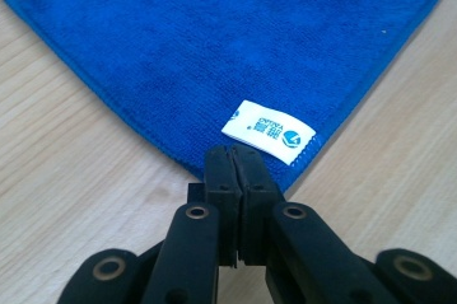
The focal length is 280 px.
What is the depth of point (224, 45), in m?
0.145
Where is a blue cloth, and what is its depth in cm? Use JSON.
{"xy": [173, 59], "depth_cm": 14.1}
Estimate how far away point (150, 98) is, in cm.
12.9
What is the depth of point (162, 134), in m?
0.128
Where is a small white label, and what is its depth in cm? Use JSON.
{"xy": [264, 127], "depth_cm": 11.6}
